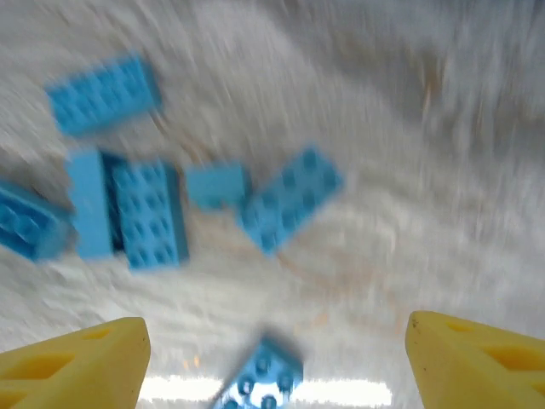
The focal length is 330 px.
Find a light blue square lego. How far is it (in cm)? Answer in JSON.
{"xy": [275, 213], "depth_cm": 19.1}
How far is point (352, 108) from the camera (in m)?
0.209
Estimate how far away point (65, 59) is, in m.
0.227
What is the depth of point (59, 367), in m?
0.070
